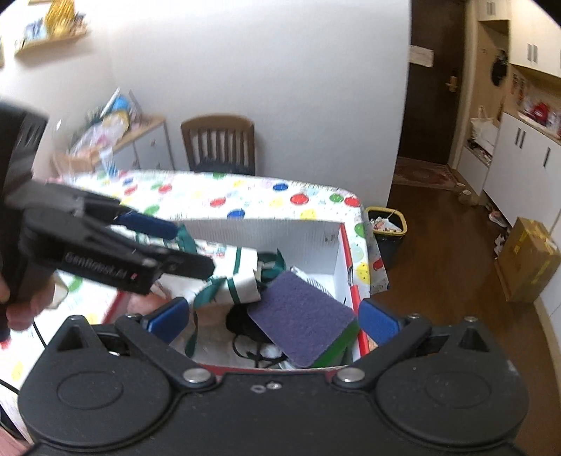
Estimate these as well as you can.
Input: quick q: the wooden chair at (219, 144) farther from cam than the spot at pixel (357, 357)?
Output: Yes.
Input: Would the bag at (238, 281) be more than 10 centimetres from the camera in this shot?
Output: Yes.
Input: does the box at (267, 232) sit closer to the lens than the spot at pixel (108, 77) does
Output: Yes.
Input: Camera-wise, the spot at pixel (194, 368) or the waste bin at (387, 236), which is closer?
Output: The spot at pixel (194, 368).
